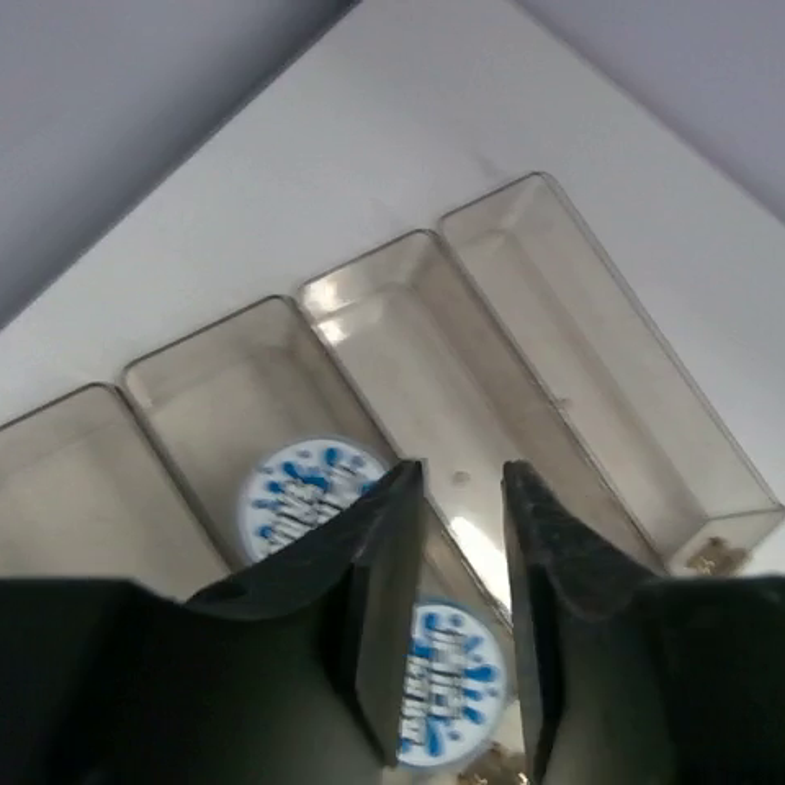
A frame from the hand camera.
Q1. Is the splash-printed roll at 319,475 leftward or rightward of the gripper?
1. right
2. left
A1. 2

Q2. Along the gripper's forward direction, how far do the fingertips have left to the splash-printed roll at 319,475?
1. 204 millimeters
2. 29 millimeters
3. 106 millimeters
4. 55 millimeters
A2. 4

